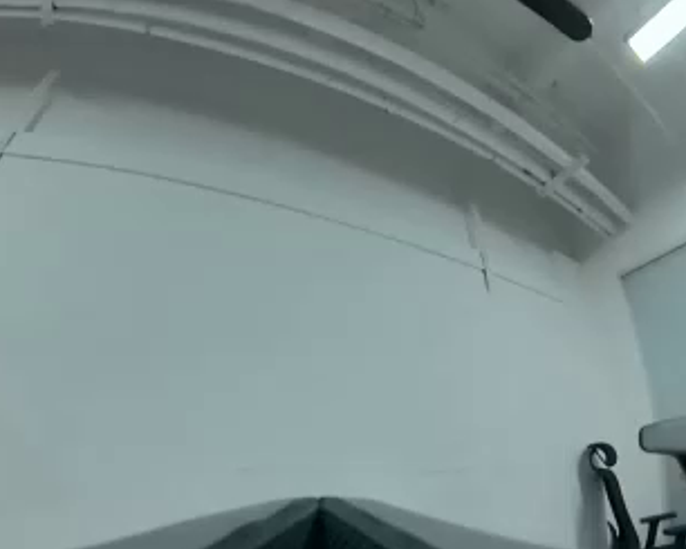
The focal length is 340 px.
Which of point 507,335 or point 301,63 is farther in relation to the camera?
point 507,335

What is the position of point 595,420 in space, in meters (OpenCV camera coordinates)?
(1.773, 0.929, 1.930)

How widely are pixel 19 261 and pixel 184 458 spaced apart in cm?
84.2

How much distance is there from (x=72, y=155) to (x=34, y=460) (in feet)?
3.67

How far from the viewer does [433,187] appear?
2182 millimetres

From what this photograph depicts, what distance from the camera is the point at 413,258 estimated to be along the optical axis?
1.70 m

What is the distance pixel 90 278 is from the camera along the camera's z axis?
927 millimetres

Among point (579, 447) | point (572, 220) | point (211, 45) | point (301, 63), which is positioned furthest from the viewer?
point (572, 220)

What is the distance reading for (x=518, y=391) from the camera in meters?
1.63

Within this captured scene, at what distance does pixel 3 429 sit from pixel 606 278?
382.2 cm

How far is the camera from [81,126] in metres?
1.22

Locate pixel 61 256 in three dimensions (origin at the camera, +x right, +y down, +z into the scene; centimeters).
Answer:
(-91.4, -9.4, 91.3)

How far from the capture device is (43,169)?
1.02m

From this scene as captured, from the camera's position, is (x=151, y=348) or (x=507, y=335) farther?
(x=507, y=335)

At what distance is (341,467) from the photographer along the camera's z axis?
1.01 meters

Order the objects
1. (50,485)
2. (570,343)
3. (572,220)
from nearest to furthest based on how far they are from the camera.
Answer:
1. (50,485)
2. (570,343)
3. (572,220)

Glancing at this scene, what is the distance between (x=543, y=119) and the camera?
2369mm

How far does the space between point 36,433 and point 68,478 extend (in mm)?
154

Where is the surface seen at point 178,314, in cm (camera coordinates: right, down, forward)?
(-53.2, 11.9, 101.4)

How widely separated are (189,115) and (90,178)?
2.041ft

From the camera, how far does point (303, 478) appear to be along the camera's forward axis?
93.6cm

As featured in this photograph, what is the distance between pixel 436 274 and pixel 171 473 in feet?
4.80

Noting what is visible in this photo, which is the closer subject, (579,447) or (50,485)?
(50,485)
